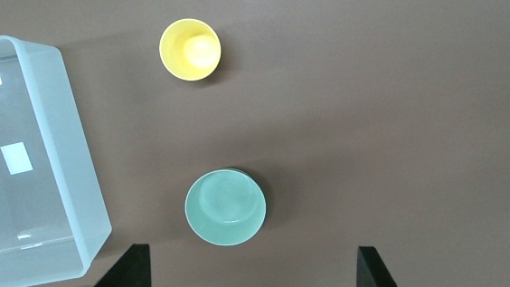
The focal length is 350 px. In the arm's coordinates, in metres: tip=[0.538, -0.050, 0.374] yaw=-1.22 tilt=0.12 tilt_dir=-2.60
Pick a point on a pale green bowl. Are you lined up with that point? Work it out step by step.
Pale green bowl: at (225, 207)
Spot straight below the gripper: (265, 110)
Gap right in the image ≈ -0.067 m
Gap up in the image ≈ -0.154 m
Image right, in the arm's axes = (cos(yaw), sin(yaw)) = (cos(-1.22), sin(-1.22)) = (0.344, -0.939)
Image up, in the arm's axes = (-sin(yaw), cos(yaw)) = (0.939, 0.344)
Move = gap right × image right + gap up × image up = -0.067 × (0.344, -0.939) + (-0.154) × (0.939, 0.344) = (-0.168, 0.010) m
Goal = tip + move = (0.538, -0.050) + (-0.168, 0.010) = (0.370, -0.040) m
Length of the move = √((-0.168)² + 0.010²) = 0.168 m
Lined up (within 0.02 m)? 0.168 ≥ 0.02, so no
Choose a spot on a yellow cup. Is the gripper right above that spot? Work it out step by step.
Yellow cup: at (189, 47)
Spot straight below the gripper: (265, 110)
Gap right in the image ≈ -0.108 m
Gap up in the image ≈ 0.095 m
Image right, in the arm's axes = (cos(yaw), sin(yaw)) = (cos(-1.22), sin(-1.22)) = (0.344, -0.939)
Image up, in the arm's axes = (-sin(yaw), cos(yaw)) = (0.939, 0.344)
Move = gap right × image right + gap up × image up = -0.108 × (0.344, -0.939) + 0.095 × (0.939, 0.344) = (0.052, 0.134) m
Goal = tip + move = (0.538, -0.050) + (0.052, 0.134) = (0.590, 0.084) m
Length of the move = √(0.052² + 0.134²) = 0.144 m
Lined up (within 0.02 m)? 0.144 ≥ 0.02, so no
